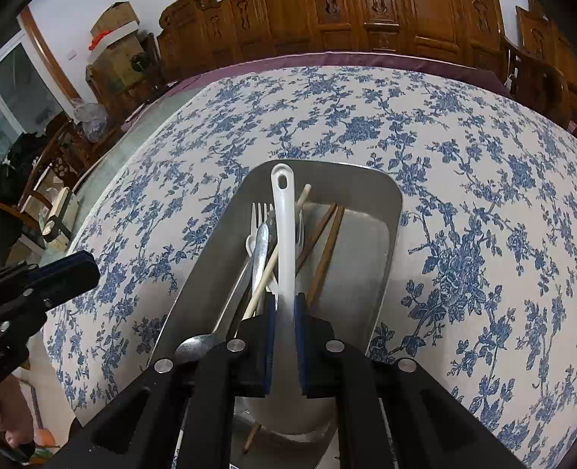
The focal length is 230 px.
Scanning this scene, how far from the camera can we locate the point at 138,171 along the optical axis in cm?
37.3

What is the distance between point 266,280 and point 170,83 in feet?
6.00

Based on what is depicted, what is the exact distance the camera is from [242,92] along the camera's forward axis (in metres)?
0.45

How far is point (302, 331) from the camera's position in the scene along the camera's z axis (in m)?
0.09

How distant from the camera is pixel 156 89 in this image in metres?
1.28

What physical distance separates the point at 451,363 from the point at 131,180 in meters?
0.52

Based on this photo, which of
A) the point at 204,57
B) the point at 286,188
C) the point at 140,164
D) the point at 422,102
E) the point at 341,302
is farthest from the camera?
the point at 204,57

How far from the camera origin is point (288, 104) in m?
0.35

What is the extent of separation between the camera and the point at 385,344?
14.1 centimetres

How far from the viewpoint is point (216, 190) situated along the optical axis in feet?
0.89

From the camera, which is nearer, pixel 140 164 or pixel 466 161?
pixel 466 161

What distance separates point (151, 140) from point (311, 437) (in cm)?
60.0

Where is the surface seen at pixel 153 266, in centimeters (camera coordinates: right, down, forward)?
(-15.6, 3.5, 23.6)

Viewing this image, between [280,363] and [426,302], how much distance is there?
116 mm

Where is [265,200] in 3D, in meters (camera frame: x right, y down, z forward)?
(-0.020, -0.031, 0.207)

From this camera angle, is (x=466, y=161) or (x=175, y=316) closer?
(x=175, y=316)

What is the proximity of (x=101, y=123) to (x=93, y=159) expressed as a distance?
30.0cm

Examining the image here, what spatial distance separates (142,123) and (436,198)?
0.80 metres

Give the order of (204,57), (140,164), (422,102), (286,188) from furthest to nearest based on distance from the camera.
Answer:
(204,57) → (140,164) → (422,102) → (286,188)

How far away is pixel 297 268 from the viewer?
0.608 feet

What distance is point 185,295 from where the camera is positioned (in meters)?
0.15

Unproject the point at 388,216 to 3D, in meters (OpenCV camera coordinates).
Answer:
(0.080, -0.015, 0.175)

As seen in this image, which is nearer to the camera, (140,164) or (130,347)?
(130,347)
